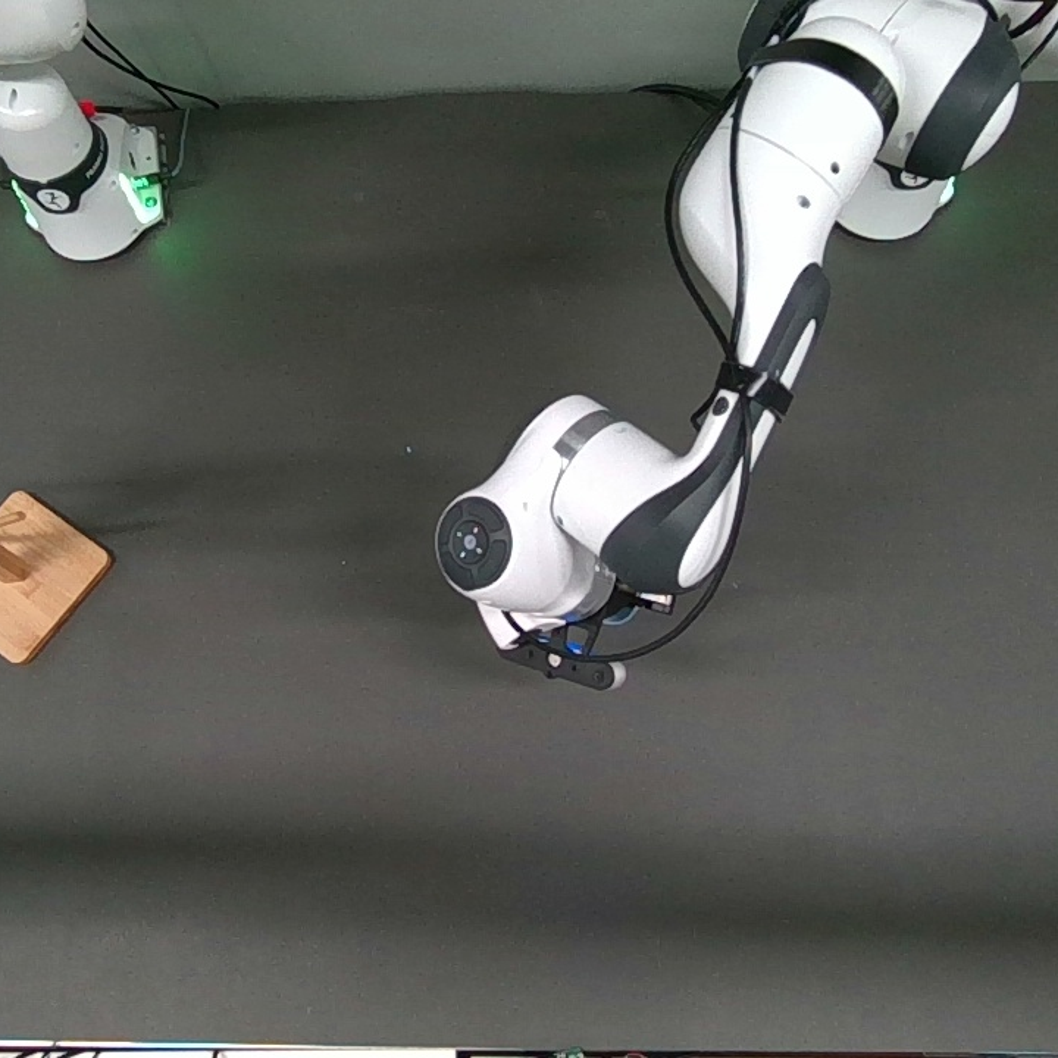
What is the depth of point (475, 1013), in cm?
93.8
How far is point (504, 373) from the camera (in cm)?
118.0
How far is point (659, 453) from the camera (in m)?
0.69
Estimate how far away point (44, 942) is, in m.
0.97
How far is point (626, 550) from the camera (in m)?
0.67
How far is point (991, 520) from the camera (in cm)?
108.7
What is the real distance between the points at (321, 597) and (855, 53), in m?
0.74
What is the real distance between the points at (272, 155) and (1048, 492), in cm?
106.9
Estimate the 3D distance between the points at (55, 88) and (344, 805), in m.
0.85
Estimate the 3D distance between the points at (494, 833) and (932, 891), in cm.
43.9
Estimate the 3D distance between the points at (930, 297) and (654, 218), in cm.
35.7
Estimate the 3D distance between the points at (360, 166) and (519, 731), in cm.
77.6
